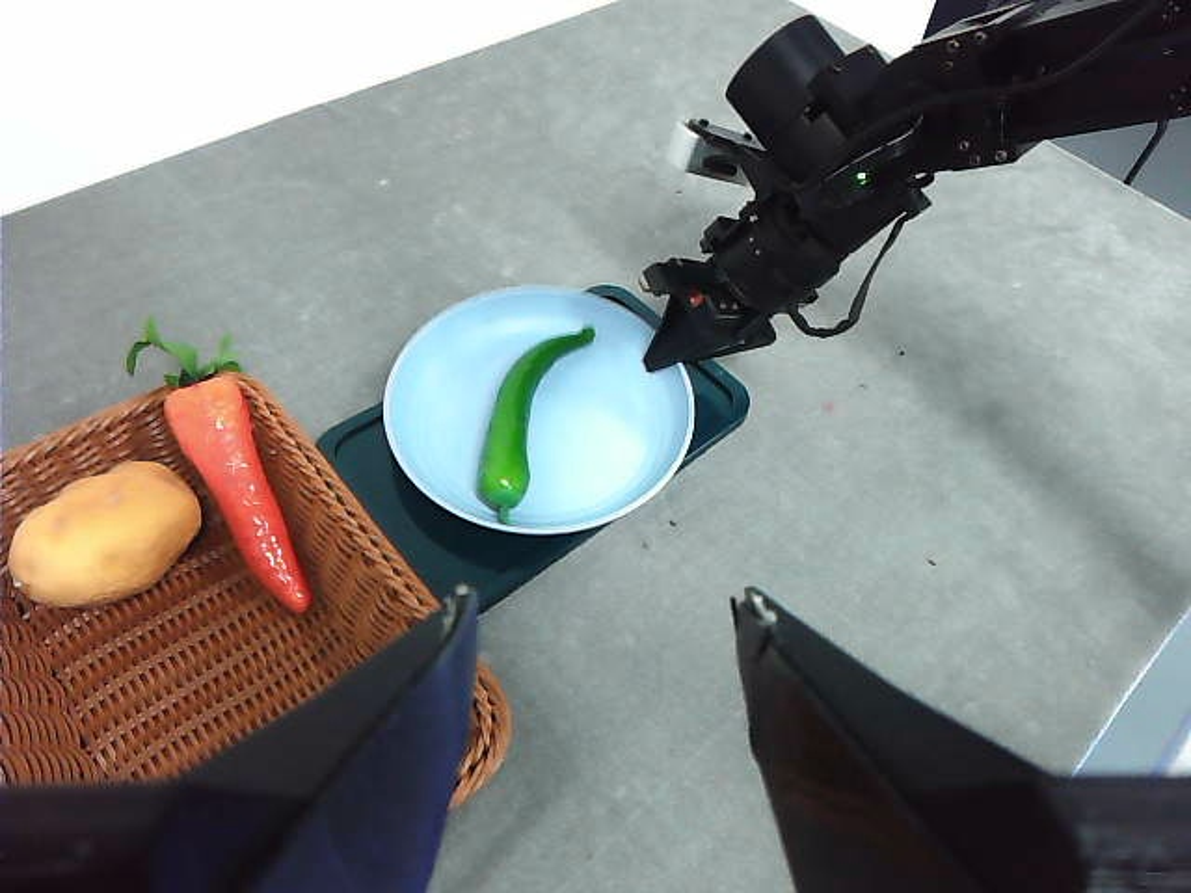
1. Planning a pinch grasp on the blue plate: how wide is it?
Roughly 20.1 cm.
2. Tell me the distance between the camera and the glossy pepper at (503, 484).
It's roughly 50.6 cm from the lens.
